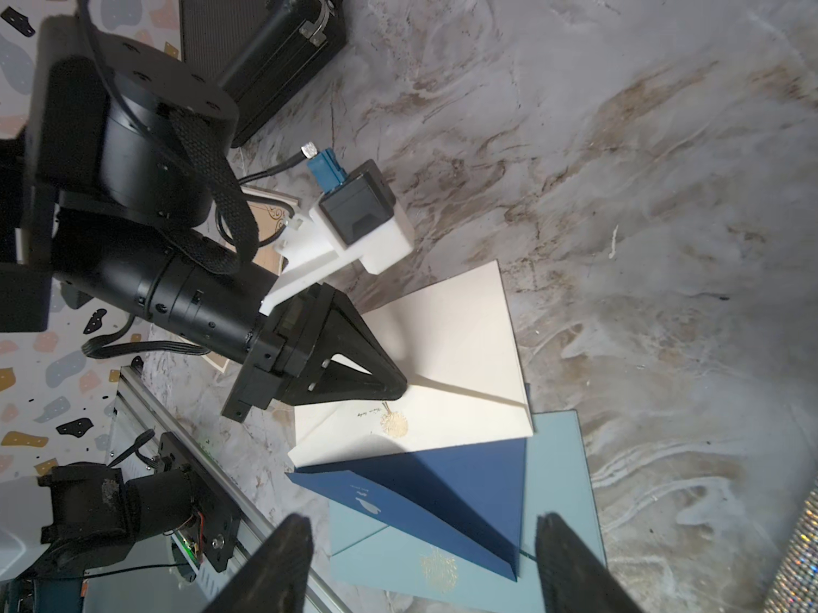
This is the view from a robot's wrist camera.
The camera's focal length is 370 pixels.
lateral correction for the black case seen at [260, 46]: left
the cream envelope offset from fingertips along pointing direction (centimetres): 17.7
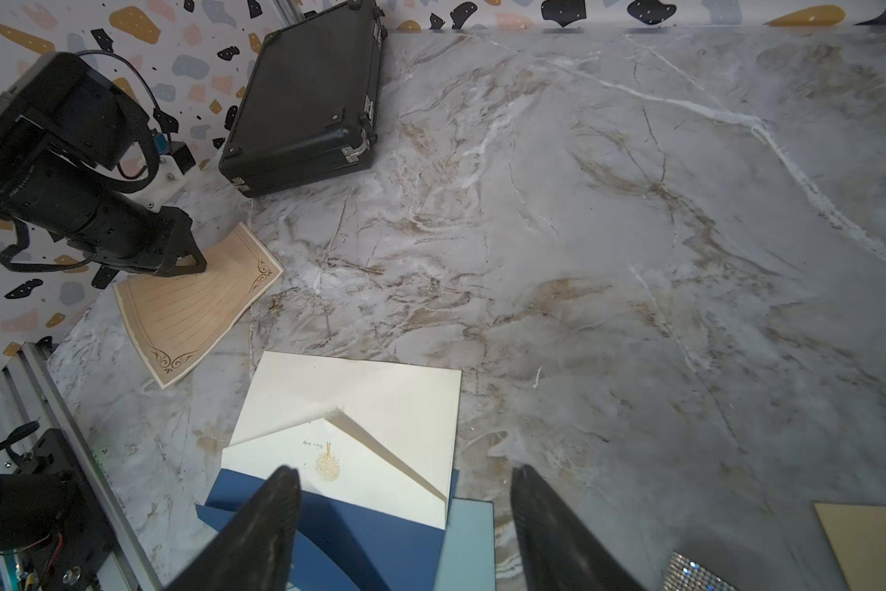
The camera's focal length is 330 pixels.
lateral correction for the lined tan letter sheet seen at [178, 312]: left
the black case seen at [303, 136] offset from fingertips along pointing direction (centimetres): 37.7
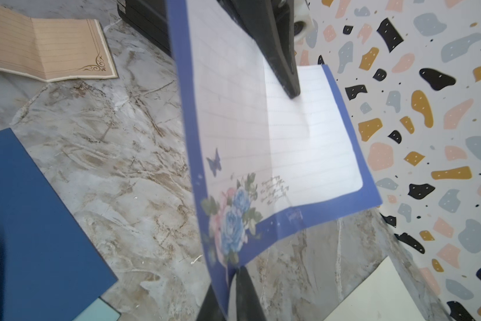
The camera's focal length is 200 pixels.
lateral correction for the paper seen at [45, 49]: left
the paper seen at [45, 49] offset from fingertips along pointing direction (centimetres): 27.9
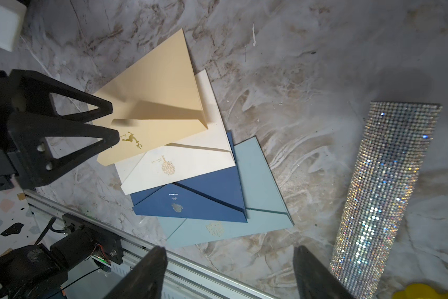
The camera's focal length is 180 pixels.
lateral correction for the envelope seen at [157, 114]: left
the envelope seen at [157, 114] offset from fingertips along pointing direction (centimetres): 17.7
